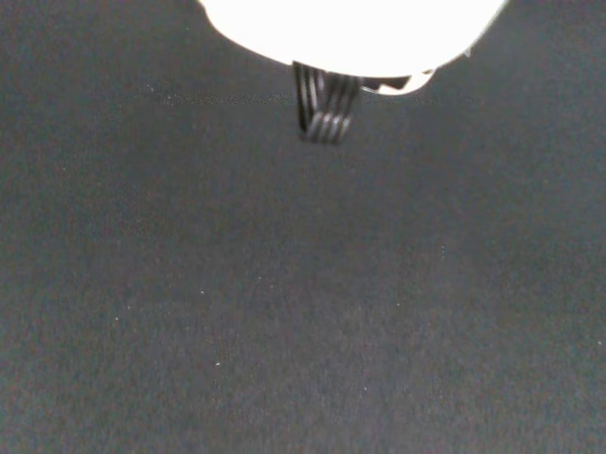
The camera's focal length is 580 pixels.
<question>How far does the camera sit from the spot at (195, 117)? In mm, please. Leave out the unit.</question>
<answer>234</answer>
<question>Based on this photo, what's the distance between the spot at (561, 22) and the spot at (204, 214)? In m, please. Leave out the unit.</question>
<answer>0.159</answer>
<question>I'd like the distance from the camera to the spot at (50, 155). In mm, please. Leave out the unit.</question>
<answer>236</answer>
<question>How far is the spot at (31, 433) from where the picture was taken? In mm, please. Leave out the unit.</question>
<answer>232</answer>
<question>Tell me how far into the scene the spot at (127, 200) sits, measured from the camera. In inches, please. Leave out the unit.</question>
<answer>9.2</answer>
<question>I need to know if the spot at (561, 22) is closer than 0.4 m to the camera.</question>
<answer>Yes.</answer>
